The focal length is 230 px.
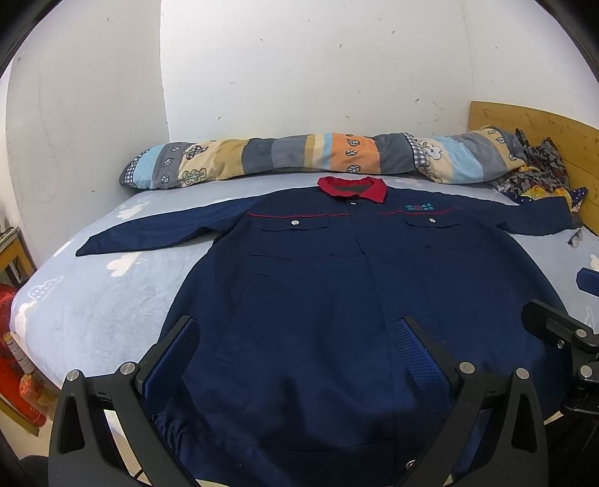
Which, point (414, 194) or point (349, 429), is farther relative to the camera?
point (414, 194)

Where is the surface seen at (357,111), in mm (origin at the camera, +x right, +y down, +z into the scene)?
(340, -796, 1116)

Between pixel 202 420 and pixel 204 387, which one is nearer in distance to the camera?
pixel 202 420

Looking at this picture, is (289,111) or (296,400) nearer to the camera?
(296,400)

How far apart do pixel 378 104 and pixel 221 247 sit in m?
1.257

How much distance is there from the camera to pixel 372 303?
0.243m

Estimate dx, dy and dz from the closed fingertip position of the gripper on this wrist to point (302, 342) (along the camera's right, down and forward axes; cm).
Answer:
(0.4, 5.3, 8.1)

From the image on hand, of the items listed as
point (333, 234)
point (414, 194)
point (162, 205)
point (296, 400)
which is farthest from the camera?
point (162, 205)

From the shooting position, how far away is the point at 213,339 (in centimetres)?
21.3

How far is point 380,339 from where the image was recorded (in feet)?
0.665

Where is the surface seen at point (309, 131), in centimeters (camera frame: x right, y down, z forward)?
(6.2, -68.4, 119.7)

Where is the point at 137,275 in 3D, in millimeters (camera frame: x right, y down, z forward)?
(-289, 43, 340)

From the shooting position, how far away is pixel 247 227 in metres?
0.414

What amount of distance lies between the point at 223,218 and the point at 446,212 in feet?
1.565

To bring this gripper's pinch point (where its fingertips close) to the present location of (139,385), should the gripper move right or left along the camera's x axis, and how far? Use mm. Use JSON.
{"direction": "left", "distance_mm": 53}

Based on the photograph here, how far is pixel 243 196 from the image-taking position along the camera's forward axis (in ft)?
2.102

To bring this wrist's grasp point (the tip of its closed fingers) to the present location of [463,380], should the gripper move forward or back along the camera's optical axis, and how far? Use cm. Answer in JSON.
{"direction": "back", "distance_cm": 7.7}

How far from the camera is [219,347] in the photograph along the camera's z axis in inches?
8.11

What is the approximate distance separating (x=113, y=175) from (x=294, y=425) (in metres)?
1.149

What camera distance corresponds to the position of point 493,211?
0.424m

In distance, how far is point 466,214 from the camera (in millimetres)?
409

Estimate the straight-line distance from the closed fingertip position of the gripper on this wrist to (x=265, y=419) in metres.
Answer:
0.105

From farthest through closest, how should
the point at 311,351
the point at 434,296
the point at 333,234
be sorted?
the point at 333,234 > the point at 434,296 > the point at 311,351

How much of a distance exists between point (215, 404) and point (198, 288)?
0.151 m

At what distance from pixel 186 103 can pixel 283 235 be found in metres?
1.298

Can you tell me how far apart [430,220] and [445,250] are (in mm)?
109

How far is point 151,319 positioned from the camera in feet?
0.829
